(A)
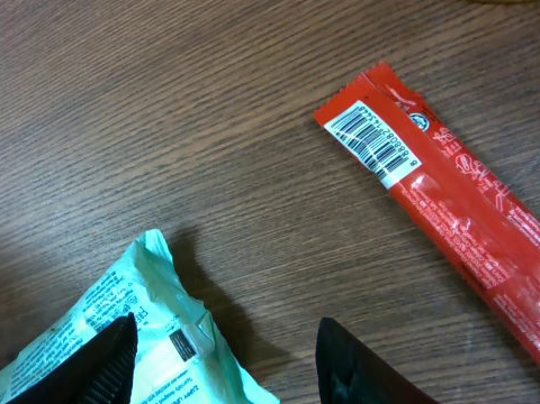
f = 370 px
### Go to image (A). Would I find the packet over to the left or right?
right

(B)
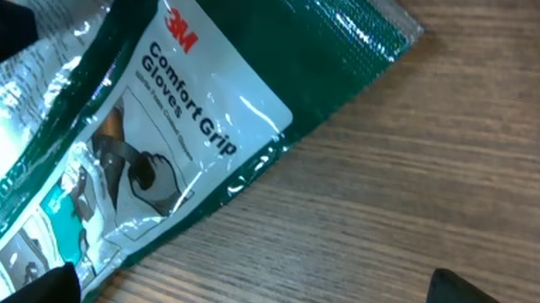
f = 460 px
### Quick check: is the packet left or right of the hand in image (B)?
left

